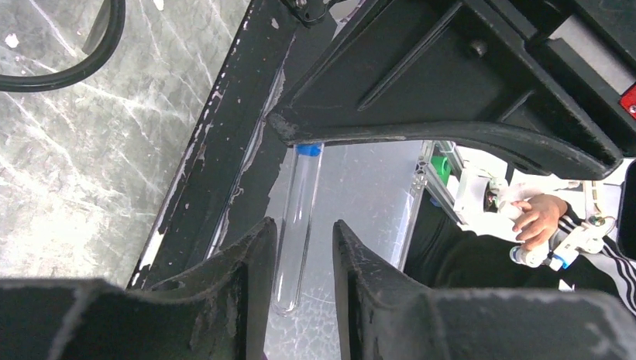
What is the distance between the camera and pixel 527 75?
109 millimetres

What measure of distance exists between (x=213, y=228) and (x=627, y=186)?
0.309 metres

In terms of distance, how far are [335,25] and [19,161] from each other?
37.7 centimetres

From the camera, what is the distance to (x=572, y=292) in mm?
36

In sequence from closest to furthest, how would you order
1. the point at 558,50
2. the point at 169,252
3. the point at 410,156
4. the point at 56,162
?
the point at 558,50 → the point at 56,162 → the point at 169,252 → the point at 410,156

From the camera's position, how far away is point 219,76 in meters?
0.325

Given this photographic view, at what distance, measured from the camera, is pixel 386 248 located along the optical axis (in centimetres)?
65.8

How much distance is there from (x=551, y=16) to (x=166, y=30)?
0.276 metres

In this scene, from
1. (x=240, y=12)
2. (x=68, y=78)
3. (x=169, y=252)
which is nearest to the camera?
(x=68, y=78)

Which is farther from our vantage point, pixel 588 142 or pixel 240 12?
pixel 240 12

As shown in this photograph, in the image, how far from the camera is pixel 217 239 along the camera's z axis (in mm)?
338

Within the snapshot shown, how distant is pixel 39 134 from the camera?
0.221 m

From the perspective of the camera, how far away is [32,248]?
224mm

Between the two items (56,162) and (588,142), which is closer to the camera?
(588,142)

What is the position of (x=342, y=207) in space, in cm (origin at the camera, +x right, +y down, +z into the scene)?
(3.7, 4.3, 51.3)

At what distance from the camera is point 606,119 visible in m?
0.104

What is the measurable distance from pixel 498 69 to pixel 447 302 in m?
0.110

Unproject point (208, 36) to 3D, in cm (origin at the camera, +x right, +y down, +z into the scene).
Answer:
(-10.1, -13.3, 31.0)

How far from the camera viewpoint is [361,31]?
0.123m

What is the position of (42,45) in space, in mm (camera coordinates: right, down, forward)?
(-181, -89, 218)

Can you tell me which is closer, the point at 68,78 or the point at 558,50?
the point at 558,50

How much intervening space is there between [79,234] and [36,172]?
0.053 meters

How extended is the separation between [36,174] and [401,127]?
9.50 inches
